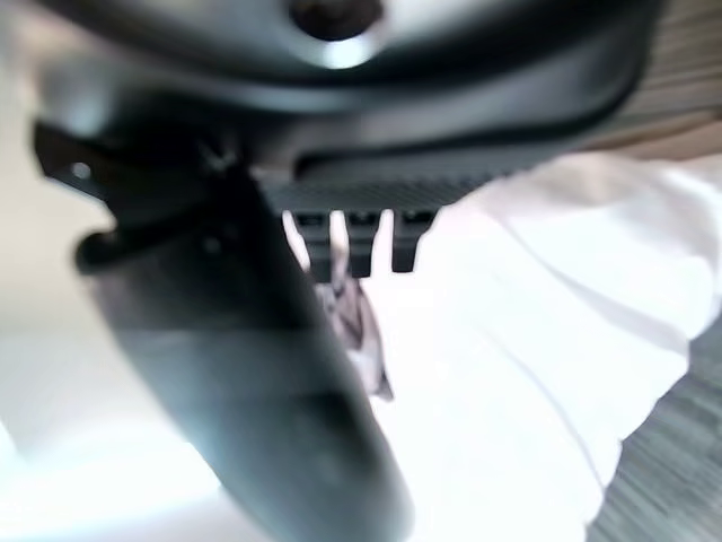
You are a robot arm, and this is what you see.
Is the camera closer to the surface at (x=75, y=394) than to the surface at (x=395, y=49)? Answer yes or no.
=> No.
What distance separates the surface at (x=470, y=278) from the camera?
=> 36.8 cm.
Is the surface at (x=375, y=217) nearer the camera than the surface at (x=19, y=348), or is it the reverse?
=> The surface at (x=375, y=217) sits closer.
Report the depth value at the surface at (x=421, y=255).
=> Looks like 39.1 cm.
Let me know the depth of the surface at (x=605, y=89).
=> I'd say 6.7 cm.
I want to know how far the surface at (x=470, y=278) is from the surface at (x=75, y=394).
=> roughly 142.2 cm
